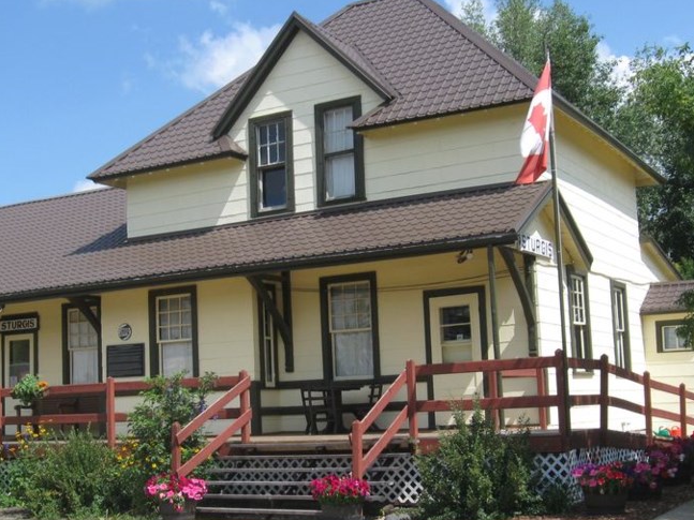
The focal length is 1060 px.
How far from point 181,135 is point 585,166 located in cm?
725

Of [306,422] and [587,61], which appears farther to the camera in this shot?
[587,61]

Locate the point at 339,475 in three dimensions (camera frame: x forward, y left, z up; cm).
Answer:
(1347, 10, -276)

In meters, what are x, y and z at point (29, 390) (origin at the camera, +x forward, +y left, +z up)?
(16.89, 5.15, -2.12)

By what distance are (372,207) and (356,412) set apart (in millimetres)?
3323

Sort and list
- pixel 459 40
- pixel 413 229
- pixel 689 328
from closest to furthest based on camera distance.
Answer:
1. pixel 689 328
2. pixel 413 229
3. pixel 459 40

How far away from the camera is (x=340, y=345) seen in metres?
16.9

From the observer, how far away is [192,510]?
13.5 metres

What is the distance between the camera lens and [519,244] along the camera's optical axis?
14.3 meters

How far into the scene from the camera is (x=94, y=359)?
19.5 m

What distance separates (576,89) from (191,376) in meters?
25.4

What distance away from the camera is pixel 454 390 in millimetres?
15794

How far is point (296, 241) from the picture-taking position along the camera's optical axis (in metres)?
16.5

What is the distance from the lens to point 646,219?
121 ft

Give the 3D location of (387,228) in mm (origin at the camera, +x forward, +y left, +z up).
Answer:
(15906, -608, 465)

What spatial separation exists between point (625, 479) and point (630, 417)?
732 centimetres

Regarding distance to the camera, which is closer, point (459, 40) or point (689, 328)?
point (689, 328)

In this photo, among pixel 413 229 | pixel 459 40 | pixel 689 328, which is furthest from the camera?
pixel 459 40

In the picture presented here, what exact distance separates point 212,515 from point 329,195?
6.21 meters

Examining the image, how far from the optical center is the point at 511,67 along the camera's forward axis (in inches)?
666

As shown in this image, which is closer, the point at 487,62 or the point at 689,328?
the point at 689,328

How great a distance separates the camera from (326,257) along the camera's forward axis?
15.4 m

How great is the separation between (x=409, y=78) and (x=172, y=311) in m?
5.66
